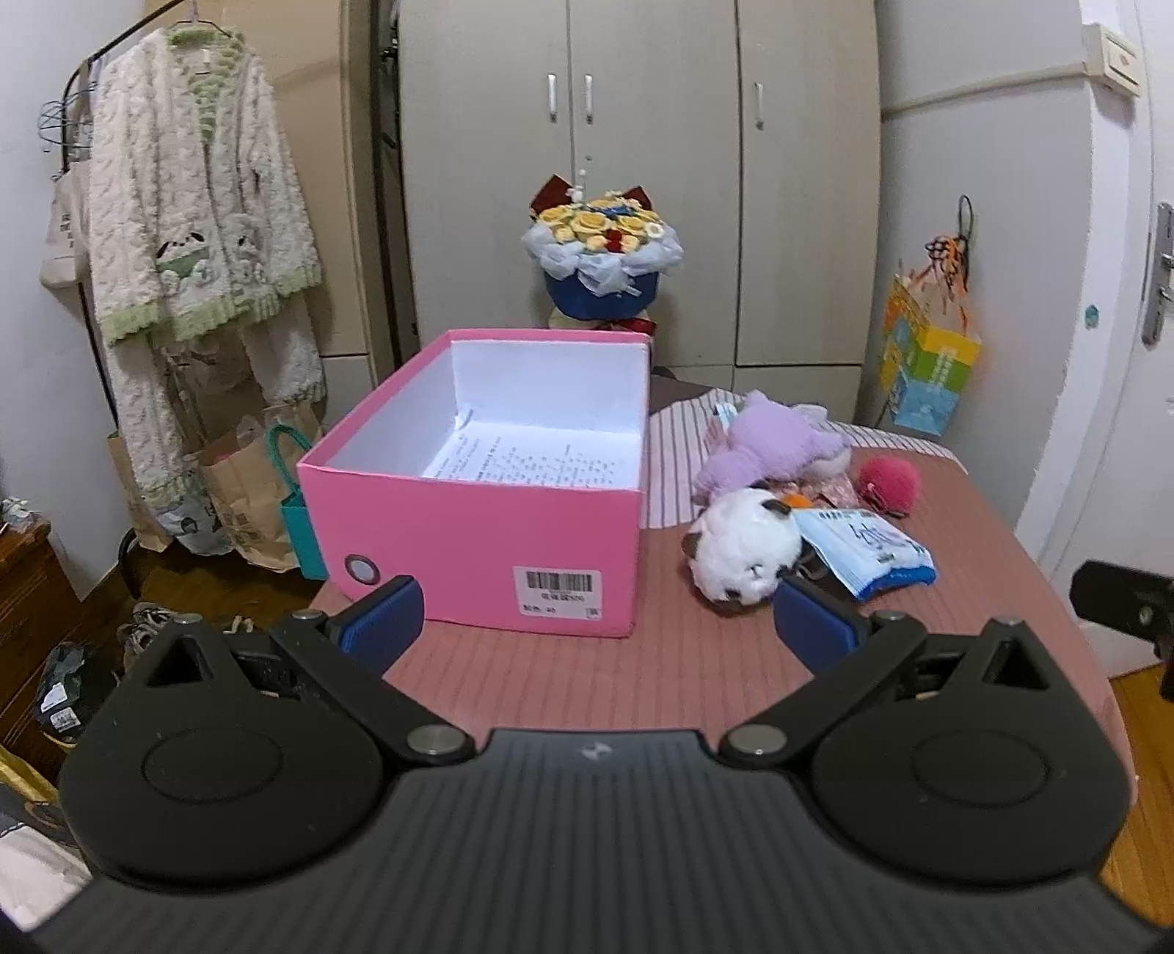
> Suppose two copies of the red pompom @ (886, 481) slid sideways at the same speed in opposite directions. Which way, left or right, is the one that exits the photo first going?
right
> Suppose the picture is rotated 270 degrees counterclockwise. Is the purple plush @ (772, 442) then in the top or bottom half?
bottom
